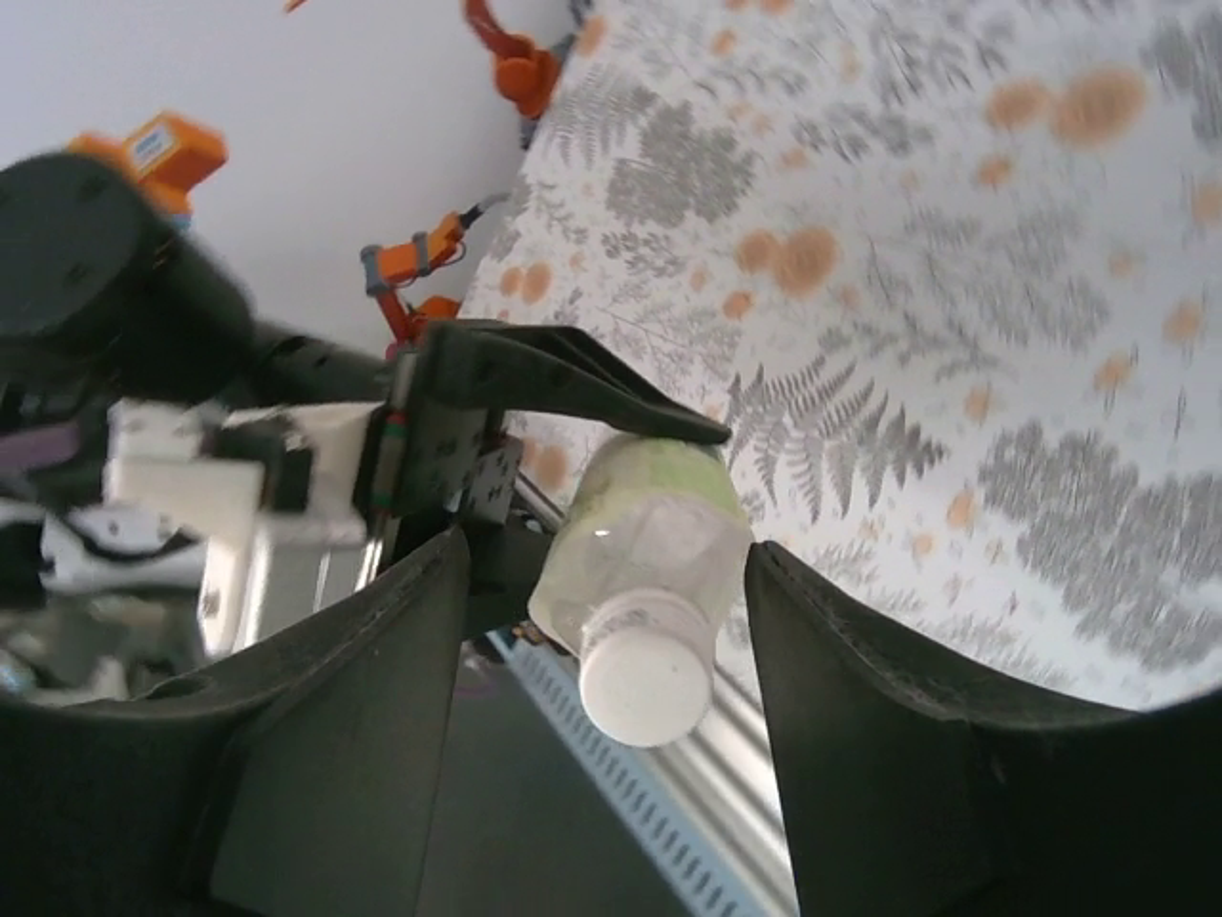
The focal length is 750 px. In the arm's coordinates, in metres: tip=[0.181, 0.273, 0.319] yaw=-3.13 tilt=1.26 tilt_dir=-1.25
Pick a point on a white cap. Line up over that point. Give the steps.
White cap: at (646, 648)
Where the gripper would land: (1047, 617)
Offset right in the picture ≈ -0.004 m
Offset up in the picture ≈ -0.018 m
Picture right, in the arm's axes = (cos(yaw), sin(yaw)) = (cos(-3.13), sin(-3.13)) = (-1.000, -0.012)
Picture up, in the arm's axes = (-sin(yaw), cos(yaw)) = (0.012, -1.000)
Move = offset right × picture right + offset up × picture up = -0.004 × (-1.000, -0.012) + (-0.018) × (0.012, -1.000) = (0.004, 0.018) m
Goal = tip + move = (0.181, 0.273) + (0.004, 0.018) = (0.185, 0.291) m
Distance to move = √(0.004² + 0.018²) = 0.018 m
Already lined up (within 0.02 m)? 0.018 < 0.02, so yes
